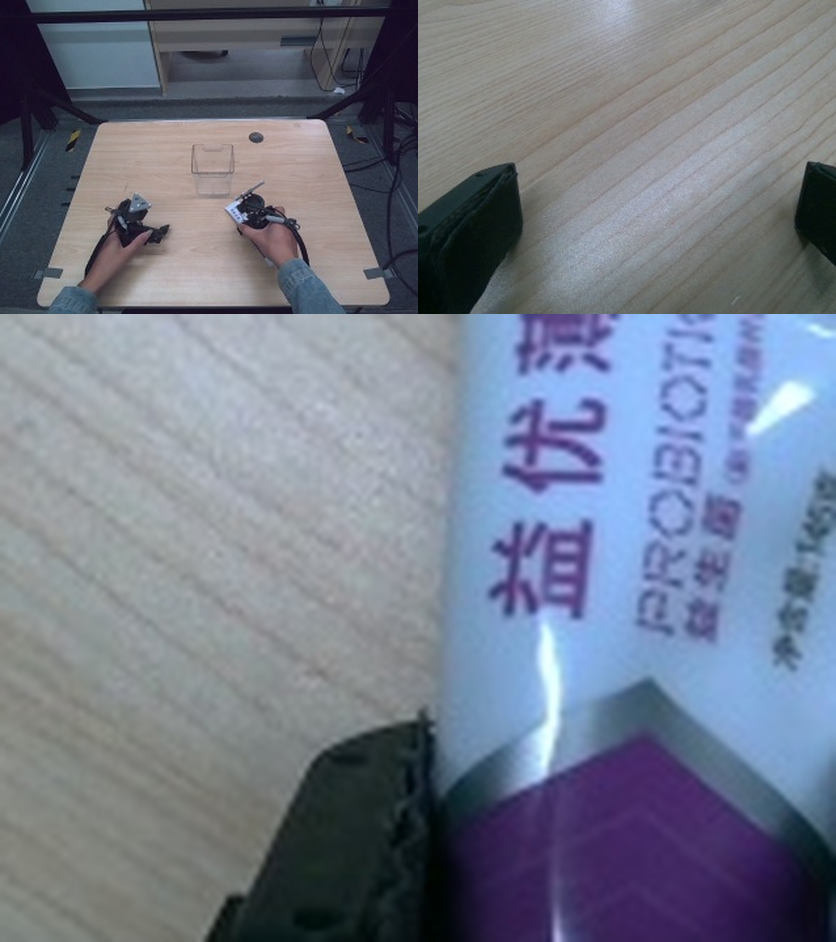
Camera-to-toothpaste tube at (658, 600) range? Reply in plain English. The distance from the camera to the toothpaste tube at (658, 600) is 0.081 m.
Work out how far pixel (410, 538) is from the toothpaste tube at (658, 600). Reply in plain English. As the crow flies, pixel (410, 538) to the toothpaste tube at (658, 600) is 0.041 m.
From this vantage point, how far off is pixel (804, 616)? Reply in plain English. The camera is separated from pixel (804, 616) by 0.084 m.
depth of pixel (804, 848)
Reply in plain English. The depth of pixel (804, 848) is 0.081 m.
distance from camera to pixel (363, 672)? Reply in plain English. Pixel (363, 672) lies at roughly 0.116 m from the camera.
